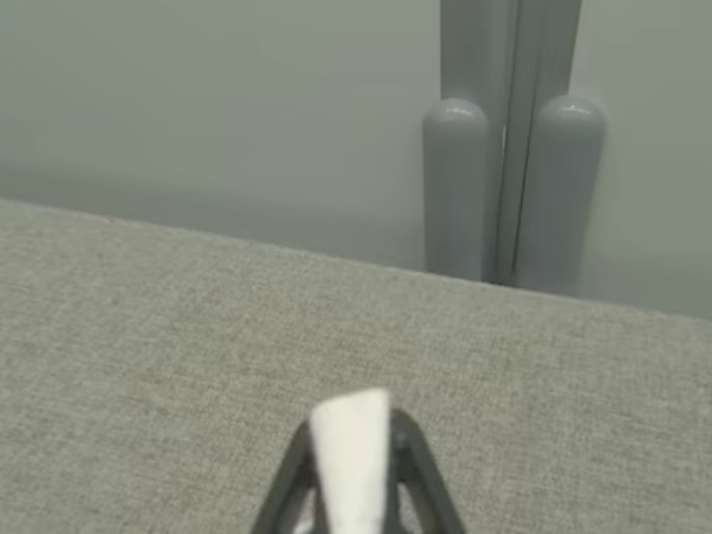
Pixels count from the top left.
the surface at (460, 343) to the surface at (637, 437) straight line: 1.8 inches
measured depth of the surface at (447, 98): 17.3 inches
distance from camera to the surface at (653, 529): 6.0 inches
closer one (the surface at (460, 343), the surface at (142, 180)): the surface at (460, 343)
